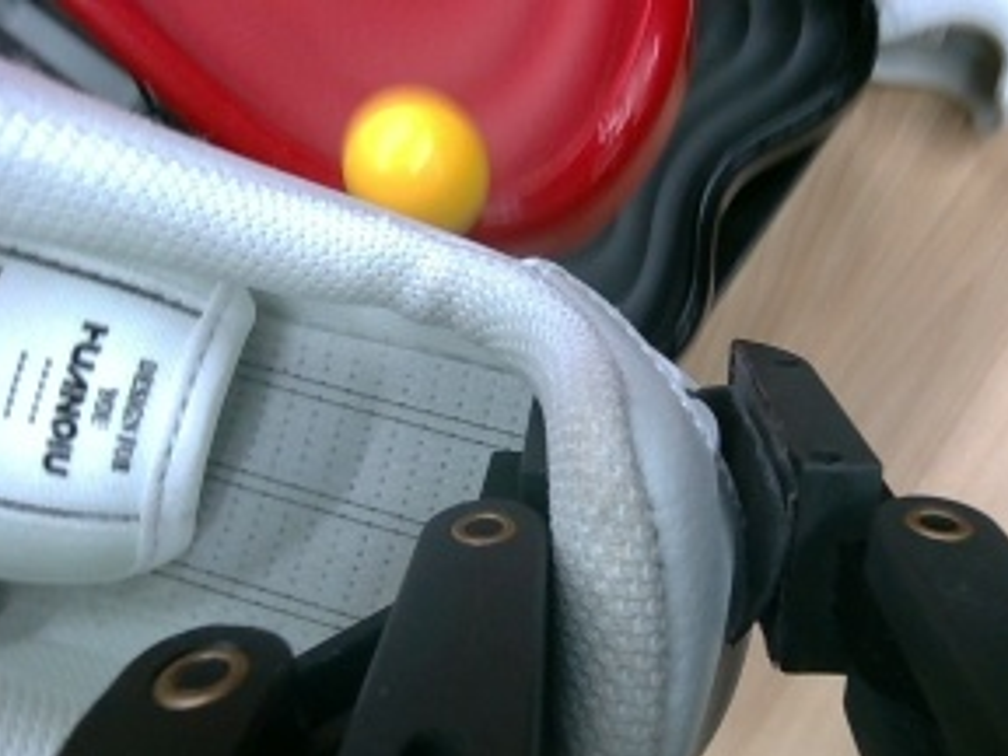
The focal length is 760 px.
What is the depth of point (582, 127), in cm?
18.8
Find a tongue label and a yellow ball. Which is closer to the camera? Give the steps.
Tongue label: at (40, 404), depth ≈ 11.8 cm
Yellow ball: at (418, 159), depth ≈ 15.3 cm
Depths: 11.8 < 15.3
Closer to the camera: tongue label
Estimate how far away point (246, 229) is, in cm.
9.9
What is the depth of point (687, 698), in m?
0.077
